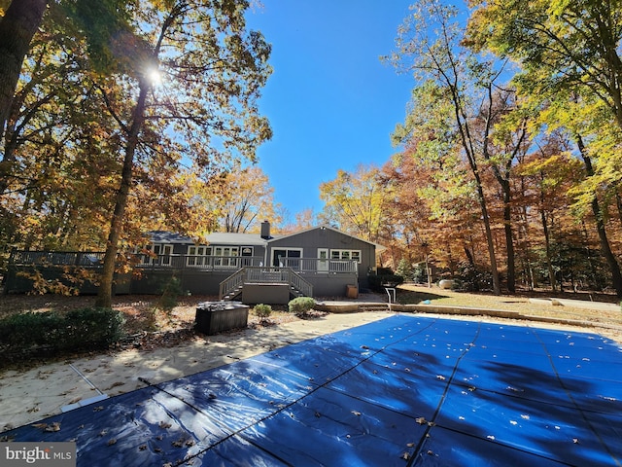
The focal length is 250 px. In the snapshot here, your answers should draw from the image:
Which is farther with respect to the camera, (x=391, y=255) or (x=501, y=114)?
(x=391, y=255)

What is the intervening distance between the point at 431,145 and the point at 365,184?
12.0 meters

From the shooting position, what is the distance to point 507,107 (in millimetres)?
16812

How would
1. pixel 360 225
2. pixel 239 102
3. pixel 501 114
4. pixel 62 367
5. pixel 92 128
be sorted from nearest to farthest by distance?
pixel 62 367, pixel 92 128, pixel 239 102, pixel 501 114, pixel 360 225

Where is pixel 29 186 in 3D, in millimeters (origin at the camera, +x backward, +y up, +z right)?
(-6164, 1155, -6896)

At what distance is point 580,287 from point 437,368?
2731 cm

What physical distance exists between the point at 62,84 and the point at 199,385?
948cm

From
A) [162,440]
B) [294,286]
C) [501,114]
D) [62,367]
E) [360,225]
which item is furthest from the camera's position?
[360,225]

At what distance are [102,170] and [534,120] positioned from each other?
18.7m

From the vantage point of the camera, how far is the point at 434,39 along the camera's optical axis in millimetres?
15352

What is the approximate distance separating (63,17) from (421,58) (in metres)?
17.6

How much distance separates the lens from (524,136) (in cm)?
1712

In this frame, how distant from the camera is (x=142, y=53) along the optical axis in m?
5.98

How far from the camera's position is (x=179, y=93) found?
32.6 feet

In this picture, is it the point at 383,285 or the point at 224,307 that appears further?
the point at 383,285

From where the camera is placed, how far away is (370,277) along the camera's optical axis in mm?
17906

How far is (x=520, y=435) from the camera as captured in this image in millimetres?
2738

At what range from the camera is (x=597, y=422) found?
3.01m

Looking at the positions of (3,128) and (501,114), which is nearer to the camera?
(3,128)

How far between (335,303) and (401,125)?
42.9 feet

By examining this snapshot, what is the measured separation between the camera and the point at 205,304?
805cm

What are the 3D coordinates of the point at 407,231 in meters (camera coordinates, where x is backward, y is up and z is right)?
(-26.12, 0.25, 10.04)

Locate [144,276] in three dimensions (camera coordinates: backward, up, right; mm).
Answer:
(-14562, -2504, -9651)
